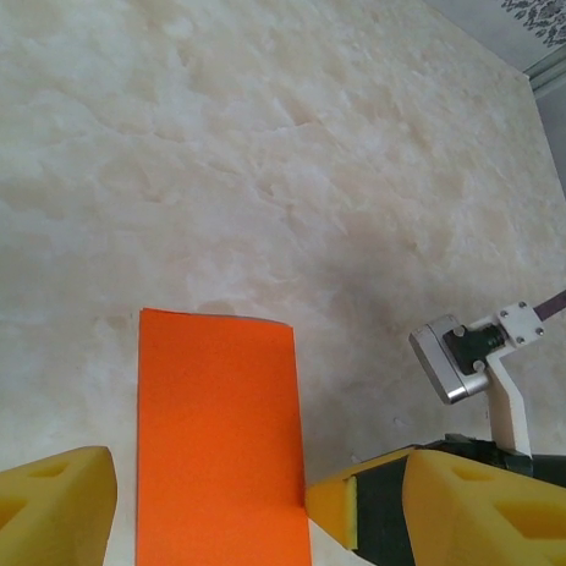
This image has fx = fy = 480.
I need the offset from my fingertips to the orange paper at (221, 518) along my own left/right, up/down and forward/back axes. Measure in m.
left by 0.018, down by 0.131 and forward by 0.096
